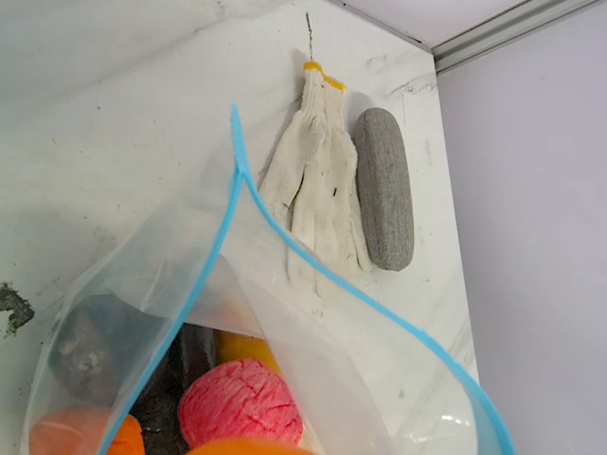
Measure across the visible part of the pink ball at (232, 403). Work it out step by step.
Physical size ≈ 6.4 cm
Opposite edges: (179, 406), (295, 401)
Size in the image = √((295 − 179)² + (406 − 401)²) = 116 px
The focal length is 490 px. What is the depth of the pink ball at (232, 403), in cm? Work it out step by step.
Distance from the camera = focal length × physical size / size in the image = 490 × 6.4 / 116 = 27.0 cm
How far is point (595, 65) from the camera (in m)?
0.606
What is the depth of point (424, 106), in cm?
64.9
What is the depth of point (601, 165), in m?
0.607
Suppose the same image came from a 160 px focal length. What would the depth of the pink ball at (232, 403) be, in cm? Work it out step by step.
Distance from the camera = focal length × physical size / size in the image = 160 × 6.4 / 116 = 8.8 cm
